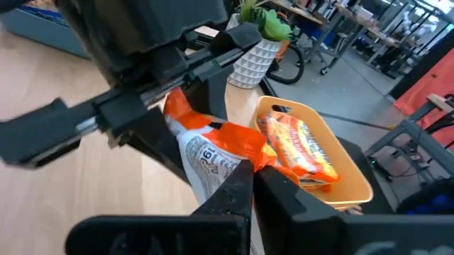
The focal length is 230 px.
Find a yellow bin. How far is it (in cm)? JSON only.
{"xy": [350, 193], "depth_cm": 33.5}
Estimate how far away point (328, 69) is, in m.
3.841
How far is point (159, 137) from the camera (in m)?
0.145
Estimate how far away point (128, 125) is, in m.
0.130
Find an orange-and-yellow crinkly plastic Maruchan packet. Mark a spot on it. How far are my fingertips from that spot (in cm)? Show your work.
Where the fingertips would meet: pixel (250, 168), depth ≈ 10.9 cm
Orange-and-yellow crinkly plastic Maruchan packet: pixel (301, 156), depth ≈ 33.0 cm
Forward = object depth − fingertip depth = 33.0 − 10.9 = 22.1 cm
Right of the fingertips ≈ 9.6 cm
Down from the fingertips ≈ 2.1 cm
Distance = √(forward² + right² + down²) = √(22.1² + 9.6² + 2.1²) = 24.2 cm
